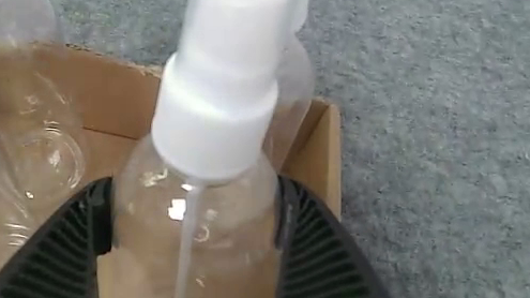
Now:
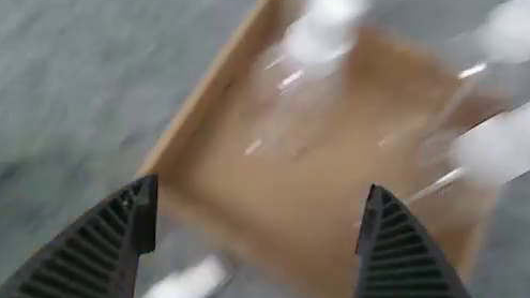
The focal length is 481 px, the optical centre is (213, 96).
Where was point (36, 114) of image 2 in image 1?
out of view
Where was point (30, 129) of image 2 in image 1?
out of view
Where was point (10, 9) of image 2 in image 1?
out of view
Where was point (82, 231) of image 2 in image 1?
on the gripper
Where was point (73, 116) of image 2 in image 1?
out of view
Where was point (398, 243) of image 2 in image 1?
on the gripper
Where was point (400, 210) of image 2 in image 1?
on the gripper
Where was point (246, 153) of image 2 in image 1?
hidden
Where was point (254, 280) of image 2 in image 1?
out of view
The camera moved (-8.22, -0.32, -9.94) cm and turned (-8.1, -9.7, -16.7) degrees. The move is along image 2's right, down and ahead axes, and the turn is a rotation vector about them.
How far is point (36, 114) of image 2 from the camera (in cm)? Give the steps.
Match in image 1: out of view, so can't triangulate
Depth by eye ≈ 34.8 cm
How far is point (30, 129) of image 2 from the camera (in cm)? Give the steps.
Match in image 1: out of view, so can't triangulate
Depth by eye ≈ 34.3 cm
